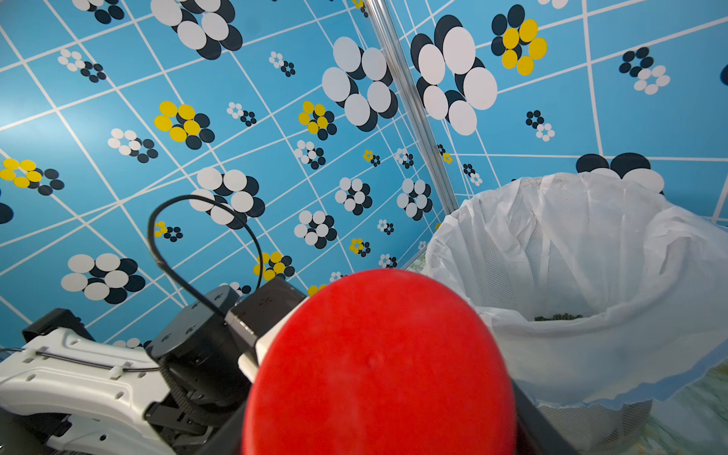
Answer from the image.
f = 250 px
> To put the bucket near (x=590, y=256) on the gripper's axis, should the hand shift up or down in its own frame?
down
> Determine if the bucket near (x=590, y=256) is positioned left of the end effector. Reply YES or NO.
NO
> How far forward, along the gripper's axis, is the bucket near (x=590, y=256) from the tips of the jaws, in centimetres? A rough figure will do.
23
